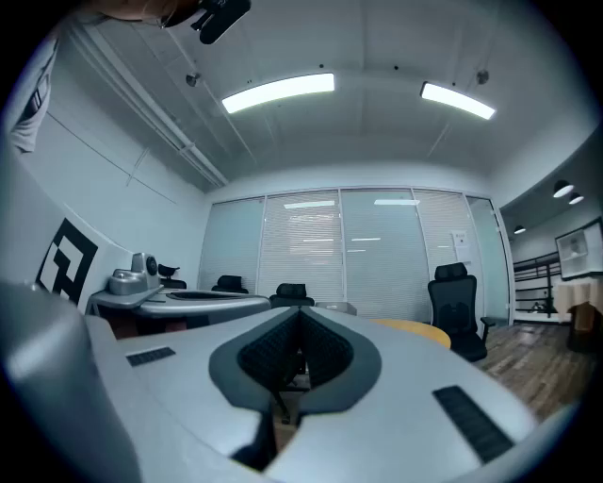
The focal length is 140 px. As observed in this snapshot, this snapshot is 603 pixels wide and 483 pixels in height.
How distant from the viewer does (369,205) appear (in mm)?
1764

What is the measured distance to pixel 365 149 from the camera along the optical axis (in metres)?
2.051

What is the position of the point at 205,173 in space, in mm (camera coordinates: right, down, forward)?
(-1605, -1075, 1967)

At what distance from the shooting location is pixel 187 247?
1916 mm

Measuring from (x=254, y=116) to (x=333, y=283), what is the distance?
9.302 feet

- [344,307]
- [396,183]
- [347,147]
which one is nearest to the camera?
[344,307]

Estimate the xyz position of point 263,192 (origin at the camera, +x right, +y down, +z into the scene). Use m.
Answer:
(-0.621, -0.709, 2.132)

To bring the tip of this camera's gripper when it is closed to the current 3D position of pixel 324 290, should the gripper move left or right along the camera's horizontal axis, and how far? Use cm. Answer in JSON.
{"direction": "right", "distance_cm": 25.9}

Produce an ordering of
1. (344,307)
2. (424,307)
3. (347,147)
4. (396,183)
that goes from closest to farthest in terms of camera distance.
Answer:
1. (344,307)
2. (424,307)
3. (396,183)
4. (347,147)

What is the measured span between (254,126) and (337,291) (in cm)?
292.2

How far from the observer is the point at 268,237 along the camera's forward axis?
1.899 meters

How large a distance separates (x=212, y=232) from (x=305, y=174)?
5.788 ft

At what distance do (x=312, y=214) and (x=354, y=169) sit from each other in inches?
38.90

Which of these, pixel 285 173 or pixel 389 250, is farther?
pixel 285 173

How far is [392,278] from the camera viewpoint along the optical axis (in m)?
1.459

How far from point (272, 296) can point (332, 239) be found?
98.0cm

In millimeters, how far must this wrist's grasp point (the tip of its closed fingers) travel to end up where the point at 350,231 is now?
1720

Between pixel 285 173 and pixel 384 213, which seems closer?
pixel 384 213

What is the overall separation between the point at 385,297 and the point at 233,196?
8.760ft

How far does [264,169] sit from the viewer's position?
228.2 cm

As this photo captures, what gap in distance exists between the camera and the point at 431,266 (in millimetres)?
1379

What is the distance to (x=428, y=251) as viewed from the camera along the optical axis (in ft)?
4.717

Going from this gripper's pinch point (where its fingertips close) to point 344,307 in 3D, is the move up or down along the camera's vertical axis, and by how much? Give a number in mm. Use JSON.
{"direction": "down", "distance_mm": 464}

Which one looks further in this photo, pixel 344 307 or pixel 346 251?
pixel 346 251

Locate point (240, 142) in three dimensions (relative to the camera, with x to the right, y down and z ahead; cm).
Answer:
(-122.0, -186.8, 235.9)

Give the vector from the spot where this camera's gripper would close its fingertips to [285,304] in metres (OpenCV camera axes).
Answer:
(-0.178, 0.667, 1.353)

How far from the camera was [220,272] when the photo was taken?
1.876 metres
